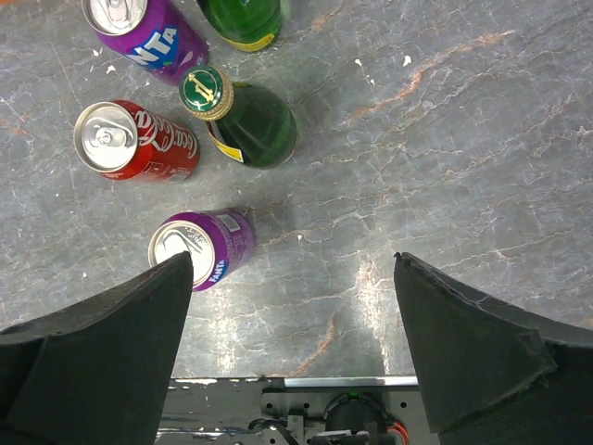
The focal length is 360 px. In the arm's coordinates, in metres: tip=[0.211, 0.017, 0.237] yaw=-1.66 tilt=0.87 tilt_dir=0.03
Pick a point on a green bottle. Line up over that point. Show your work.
Green bottle: at (250, 122)
Where the gripper would land: (324, 233)
Offset right in the image ≈ -0.041 m
Offset up in the image ≈ 0.081 m
Image right, in the arm's axes = (cos(yaw), sin(yaw)) = (cos(-1.66), sin(-1.66)) = (-0.089, -0.996)
Image up, in the arm's axes = (-sin(yaw), cos(yaw)) = (0.996, -0.089)
Move = offset right · image right + offset up · image up = -0.041 · (-0.089, -0.996) + 0.081 · (0.996, -0.089) = (0.084, 0.034) m
New position = tip + move = (0.211, 0.017) + (0.084, 0.034) = (0.295, 0.051) m
Length of the move = √(0.084² + 0.034²) = 0.091 m
Lined up to begin with (within 0.02 m)? 0.091 ≥ 0.02, so no
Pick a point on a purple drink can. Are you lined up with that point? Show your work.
Purple drink can: at (219, 238)
Where the gripper would land: (324, 233)
Offset right in the image ≈ -0.075 m
Offset up in the image ≈ 0.001 m
Image right, in the arm's axes = (cos(yaw), sin(yaw)) = (cos(-1.66), sin(-1.66)) = (-0.089, -0.996)
Image up, in the arm's axes = (-sin(yaw), cos(yaw)) = (0.996, -0.089)
Move = offset right · image right + offset up · image up = -0.075 · (-0.089, -0.996) + 0.001 · (0.996, -0.089) = (0.008, 0.075) m
New position = tip + move = (0.211, 0.017) + (0.008, 0.075) = (0.219, 0.092) m
Length of the move = √(0.008² + 0.075²) = 0.075 m
Lined up (within 0.02 m)? 0.075 ≥ 0.02, so no
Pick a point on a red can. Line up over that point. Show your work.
Red can: at (126, 143)
Where the gripper would land: (324, 233)
Offset right in the image ≈ -0.145 m
Offset up in the image ≈ 0.074 m
Image right, in the arm's axes = (cos(yaw), sin(yaw)) = (cos(-1.66), sin(-1.66)) = (-0.089, -0.996)
Image up, in the arm's axes = (-sin(yaw), cos(yaw)) = (0.996, -0.089)
Move = offset right · image right + offset up · image up = -0.145 · (-0.089, -0.996) + 0.074 · (0.996, -0.089) = (0.087, 0.138) m
New position = tip + move = (0.211, 0.017) + (0.087, 0.138) = (0.298, 0.155) m
Length of the move = √(0.087² + 0.138²) = 0.163 m
Lined up to begin with (within 0.02 m)? 0.163 ≥ 0.02, so no
